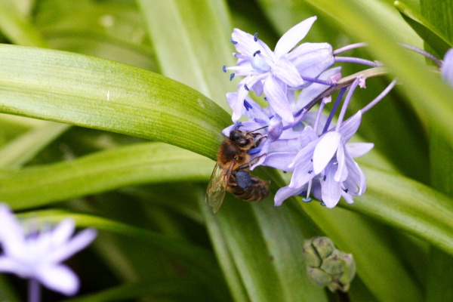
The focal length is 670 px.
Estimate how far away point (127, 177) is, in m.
0.131
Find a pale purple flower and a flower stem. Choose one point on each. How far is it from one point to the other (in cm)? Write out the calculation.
Pale purple flower: pixel (277, 67), depth ~ 10.5 cm
Flower stem: pixel (347, 102), depth ~ 10.2 cm
Offset in the image plane ~ 1.2 cm
Depth offset = 10.5 - 10.2 = 0.3 cm
Straight-line distance = sqrt(offset in the image plane**2 + depth offset**2) = sqrt(1.2**2 + 0.3**2) = 1.2 cm
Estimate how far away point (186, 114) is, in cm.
11.4
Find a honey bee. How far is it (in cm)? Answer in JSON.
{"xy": [236, 170], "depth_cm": 12.0}
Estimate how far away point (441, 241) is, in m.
0.116
